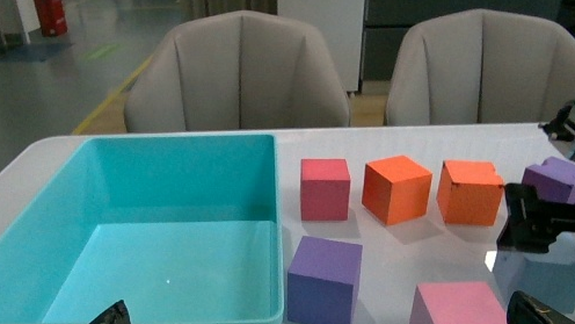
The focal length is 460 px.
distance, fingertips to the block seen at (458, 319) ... 29 cm
